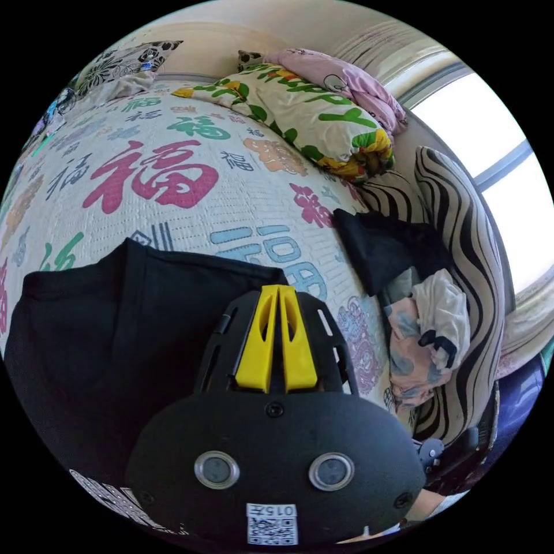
I need to know which of the surface at x=152, y=260 and the surface at x=371, y=380 is farther from the camera.
(A) the surface at x=152, y=260
(B) the surface at x=371, y=380
=> B
dist the surface at x=334, y=204 to the surface at x=303, y=285?
(A) 0.17 meters
(B) 0.10 meters
(C) 0.30 meters
(D) 0.06 meters
=> C
What's the 3D distance the surface at x=178, y=215 to the surface at x=371, y=380?
(A) 0.19 meters
(B) 0.39 meters
=> B
farther from camera: the surface at x=178, y=215 or the surface at x=303, y=285?
(A) the surface at x=303, y=285
(B) the surface at x=178, y=215
=> A
